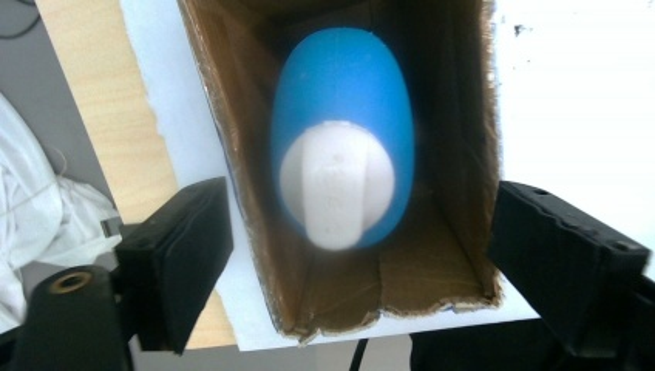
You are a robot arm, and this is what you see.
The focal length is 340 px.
width of the white cap (millimetres)? Format: JSON
=> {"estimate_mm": 32}
what is distance of the blue bottle to the camera
[millimetres] Format: JSON
=> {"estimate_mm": 90}
